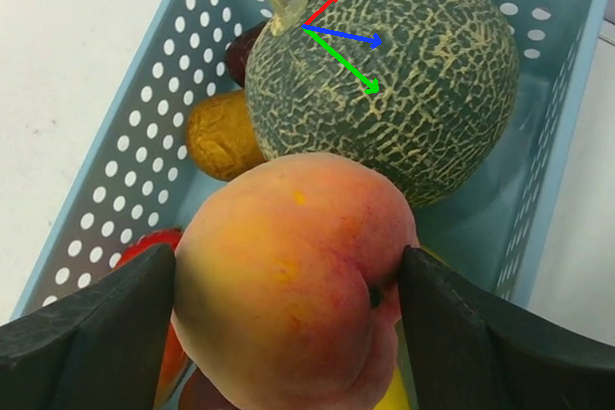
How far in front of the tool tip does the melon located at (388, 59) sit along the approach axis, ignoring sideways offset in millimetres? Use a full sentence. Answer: The fingertips would come level with the melon located at (388, 59) after a forward move of 66 mm.
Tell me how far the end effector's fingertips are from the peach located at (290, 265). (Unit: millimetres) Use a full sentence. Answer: The peach located at (290, 265) sits 34 mm from the gripper's fingertips.
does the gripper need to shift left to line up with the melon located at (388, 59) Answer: No.
